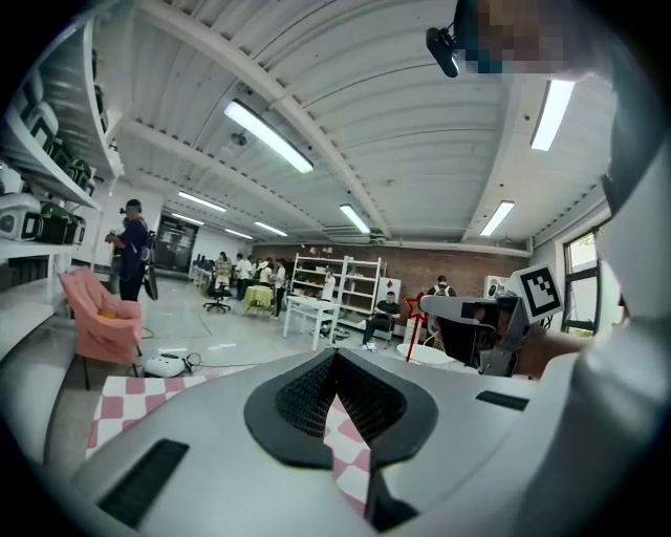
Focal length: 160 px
**Question:** Camera distance of pixel (x=467, y=228)? Measure in feet. Roughly is fine.
**Answer:** 9 ft

**Question:** For this image, determine the depth of pixel (x=306, y=199). Measure in feet. Roughly is fine.
**Answer:** 11 ft

**Question:** what's the real distance pixel (x=348, y=271) to pixel (x=306, y=199)
Measure in feet. Roughly is fine.
**Answer:** 7 ft

**Question:** What distance separates pixel (x=348, y=271) from the camera? Measure in feet. Roughly is fine.
**Answer:** 15 ft

**Question:** Which is more close to camera, pixel (x=428, y=157) or pixel (x=355, y=270)?
**Answer:** Pixel (x=428, y=157)

**Question:** Give me the depth of pixel (x=375, y=301). Measure in feet. Roughly is fine.
**Answer:** 12 ft

**Question:** Quick one: depth of pixel (x=388, y=267)? Measure in feet. Roughly is fine.
**Answer:** 14 ft

